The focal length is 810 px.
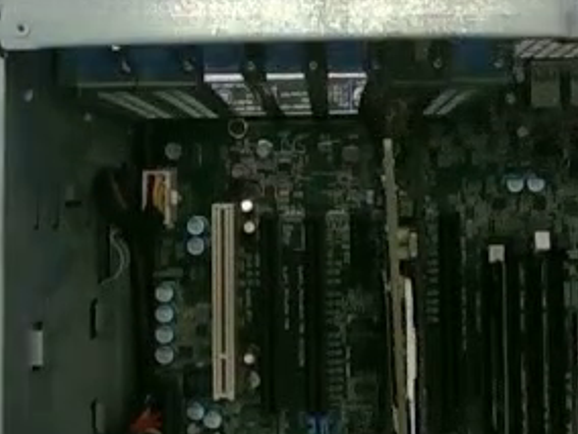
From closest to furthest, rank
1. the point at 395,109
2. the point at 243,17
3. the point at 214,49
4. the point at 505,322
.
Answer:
the point at 243,17, the point at 214,49, the point at 395,109, the point at 505,322

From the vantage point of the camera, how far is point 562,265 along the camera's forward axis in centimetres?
36.2

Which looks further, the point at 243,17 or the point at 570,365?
the point at 570,365

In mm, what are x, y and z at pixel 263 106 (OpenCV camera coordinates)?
(-10, -46, 337)

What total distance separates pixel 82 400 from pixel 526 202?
0.208 meters

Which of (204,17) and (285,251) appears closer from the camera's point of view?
(204,17)

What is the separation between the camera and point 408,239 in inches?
14.39

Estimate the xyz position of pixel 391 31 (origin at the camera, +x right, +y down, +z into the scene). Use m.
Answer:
(0.029, -0.051, 0.220)

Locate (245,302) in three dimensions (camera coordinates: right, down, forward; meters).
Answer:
(-0.019, 0.038, 0.373)

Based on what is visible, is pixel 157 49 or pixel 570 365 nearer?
pixel 157 49

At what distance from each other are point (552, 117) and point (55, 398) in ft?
0.790

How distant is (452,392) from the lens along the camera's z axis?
14.40 inches

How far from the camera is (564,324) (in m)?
0.364

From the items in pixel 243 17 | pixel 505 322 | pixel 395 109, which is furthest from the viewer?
pixel 505 322

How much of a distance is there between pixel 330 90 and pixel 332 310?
0.383 ft

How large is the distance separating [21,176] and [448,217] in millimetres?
195

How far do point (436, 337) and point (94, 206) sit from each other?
0.162m

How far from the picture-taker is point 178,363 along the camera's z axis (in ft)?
1.223

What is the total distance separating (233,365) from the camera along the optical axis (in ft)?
1.181

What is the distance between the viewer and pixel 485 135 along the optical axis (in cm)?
36.8

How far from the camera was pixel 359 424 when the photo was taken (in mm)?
370

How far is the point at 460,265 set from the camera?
366mm

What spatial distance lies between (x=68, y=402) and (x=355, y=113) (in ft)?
0.557
